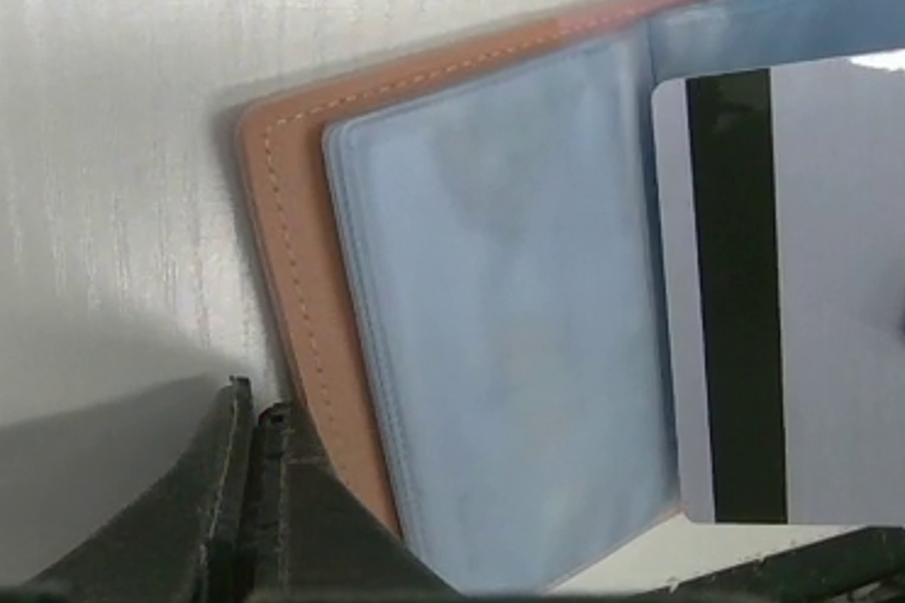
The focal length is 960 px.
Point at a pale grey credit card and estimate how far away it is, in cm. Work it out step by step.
Position in the image: (820, 181)
Endpoints: (844, 59), (844, 523)
Size in the image = 523 - 59 = 464 px
Physical size: about 8.2 cm
Distance = focal length * physical size / size in the image = 960 * 8.2 / 464 = 17.0 cm
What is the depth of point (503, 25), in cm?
15.4
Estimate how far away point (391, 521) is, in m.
0.157
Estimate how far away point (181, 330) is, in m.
0.142
